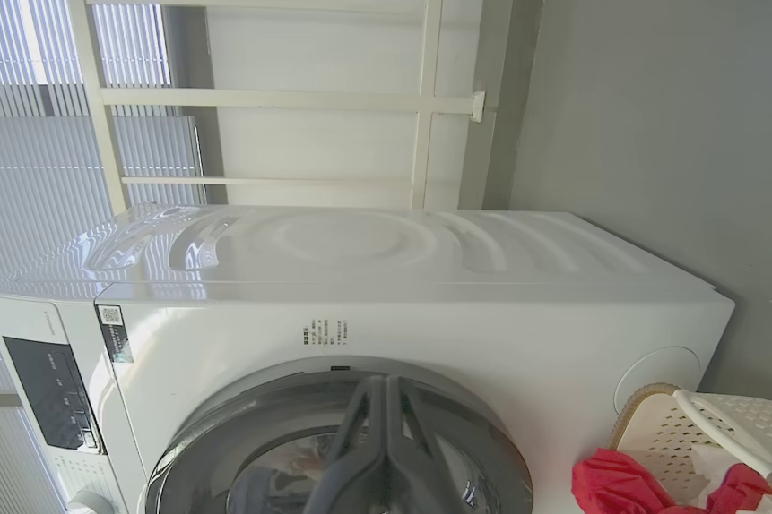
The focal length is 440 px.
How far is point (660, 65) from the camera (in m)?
0.577
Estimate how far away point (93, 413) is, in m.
0.464
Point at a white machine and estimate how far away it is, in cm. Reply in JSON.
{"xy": [195, 333], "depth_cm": 41.2}
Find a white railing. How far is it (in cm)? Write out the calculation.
Pixel: (418, 102)
Edges: (89, 104), (483, 98)
Size in pixels = √((483 - 89)² + (104 - 98)²) = 394 px
Physical size ≈ 83.3 cm
Distance = focal length · physical size / size in pixels = 440 · 83.3 / 394 = 93.0 cm
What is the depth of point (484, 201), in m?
1.021
